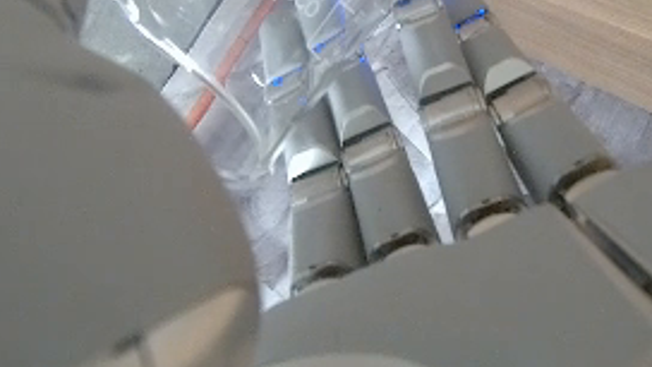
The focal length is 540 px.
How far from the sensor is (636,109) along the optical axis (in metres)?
0.482

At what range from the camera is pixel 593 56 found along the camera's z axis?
0.435 meters

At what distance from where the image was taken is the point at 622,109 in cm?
49.1

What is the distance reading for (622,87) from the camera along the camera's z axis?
456mm
